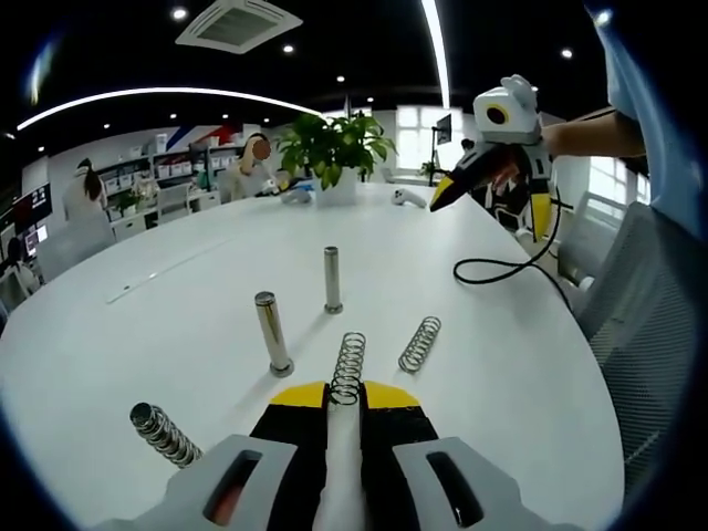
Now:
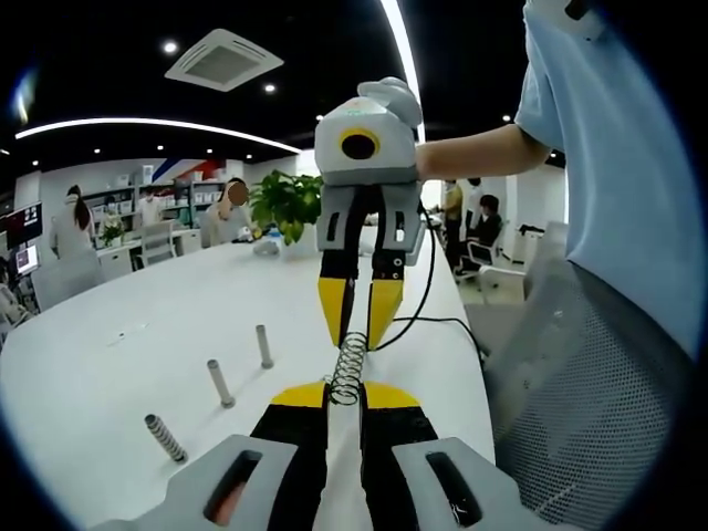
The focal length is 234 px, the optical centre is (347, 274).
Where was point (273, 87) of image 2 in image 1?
[292, 48]
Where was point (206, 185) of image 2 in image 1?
[223, 150]
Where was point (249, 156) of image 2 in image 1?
[266, 120]
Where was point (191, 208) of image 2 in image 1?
[209, 172]
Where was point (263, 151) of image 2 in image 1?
[281, 114]
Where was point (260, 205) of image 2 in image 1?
[291, 149]
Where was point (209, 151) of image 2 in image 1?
[225, 116]
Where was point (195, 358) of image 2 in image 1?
[222, 306]
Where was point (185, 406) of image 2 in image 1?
[208, 377]
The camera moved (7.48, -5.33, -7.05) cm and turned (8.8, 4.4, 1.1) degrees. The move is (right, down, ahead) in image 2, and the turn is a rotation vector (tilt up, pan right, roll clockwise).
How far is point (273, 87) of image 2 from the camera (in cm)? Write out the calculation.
Match in image 1: (292, 48)
Lens distortion: too large to triangulate
Depth by eye ≈ 272.7 cm
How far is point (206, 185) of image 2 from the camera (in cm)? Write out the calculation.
Match in image 1: (223, 150)
Lens distortion: too large to triangulate
Depth by eye ≈ 485.1 cm
